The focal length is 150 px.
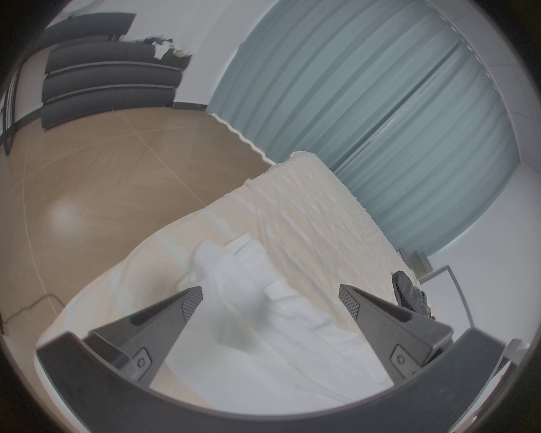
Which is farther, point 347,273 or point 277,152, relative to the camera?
point 277,152

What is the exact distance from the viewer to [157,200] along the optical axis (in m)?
0.576

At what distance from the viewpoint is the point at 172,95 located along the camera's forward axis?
98.7 centimetres

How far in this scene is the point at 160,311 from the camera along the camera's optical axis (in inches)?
1.95

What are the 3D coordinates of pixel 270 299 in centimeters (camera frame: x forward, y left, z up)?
(15.8, -0.1, -9.8)

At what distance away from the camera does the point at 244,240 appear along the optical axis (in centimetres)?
19.9

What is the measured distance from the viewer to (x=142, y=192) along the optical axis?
0.545 m

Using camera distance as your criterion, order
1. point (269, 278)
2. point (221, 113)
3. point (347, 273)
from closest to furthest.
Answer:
point (269, 278), point (347, 273), point (221, 113)

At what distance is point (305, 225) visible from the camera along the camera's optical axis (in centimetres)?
35.8

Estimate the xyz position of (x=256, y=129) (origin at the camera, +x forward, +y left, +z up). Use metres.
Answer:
(1.471, 0.152, 0.959)

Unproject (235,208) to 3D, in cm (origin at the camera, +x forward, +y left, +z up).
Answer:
(25.8, 6.3, 1.4)

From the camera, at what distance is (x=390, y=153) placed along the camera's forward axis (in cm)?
103.5

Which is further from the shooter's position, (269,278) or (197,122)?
(197,122)

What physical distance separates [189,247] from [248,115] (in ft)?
5.583

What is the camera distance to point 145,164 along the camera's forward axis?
0.627 meters

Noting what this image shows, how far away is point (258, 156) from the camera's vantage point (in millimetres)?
1527

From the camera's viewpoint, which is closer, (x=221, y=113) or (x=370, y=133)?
(x=370, y=133)

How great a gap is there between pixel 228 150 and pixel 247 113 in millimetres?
579

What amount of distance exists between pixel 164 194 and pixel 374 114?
1676 millimetres

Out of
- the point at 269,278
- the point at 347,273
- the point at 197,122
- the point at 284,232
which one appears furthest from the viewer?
the point at 197,122

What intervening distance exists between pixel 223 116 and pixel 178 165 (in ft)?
3.713

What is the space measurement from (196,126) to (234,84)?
678 mm

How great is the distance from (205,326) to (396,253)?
1.561 m
